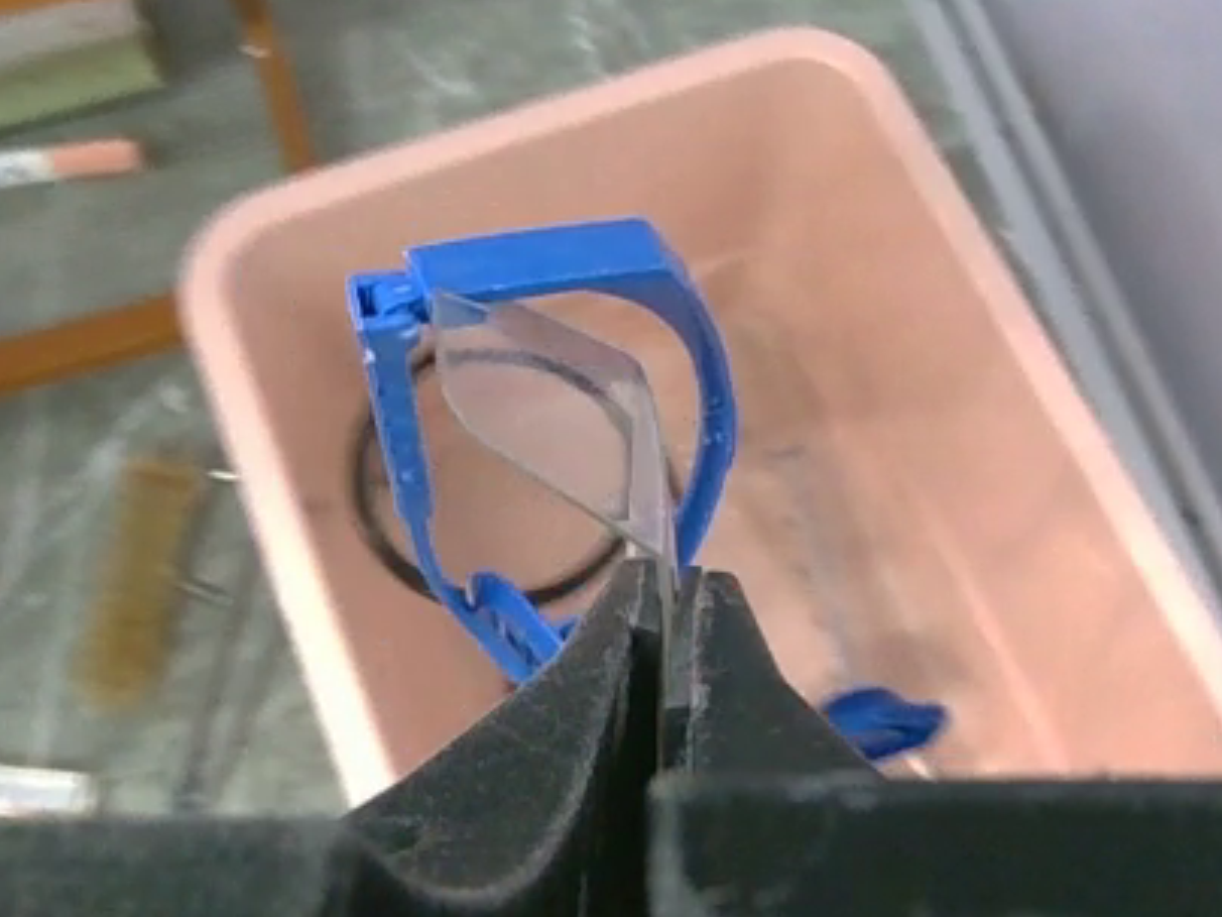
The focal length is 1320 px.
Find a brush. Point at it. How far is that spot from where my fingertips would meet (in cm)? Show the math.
Where the fingertips would meet: pixel (680, 604), depth ≈ 14.9 cm
Brush: pixel (143, 582), depth ≈ 46.1 cm
Forward = object depth - fingertip depth = 46.1 - 14.9 = 31.2 cm
Right of the fingertips ≈ -20.2 cm
Down from the fingertips ≈ 3.2 cm
Distance = √(forward² + right² + down²) = √(31.2² + (-20.2)² + 3.2²) = 37.3 cm
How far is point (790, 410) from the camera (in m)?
0.500
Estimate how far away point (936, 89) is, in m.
0.580
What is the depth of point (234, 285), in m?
0.353
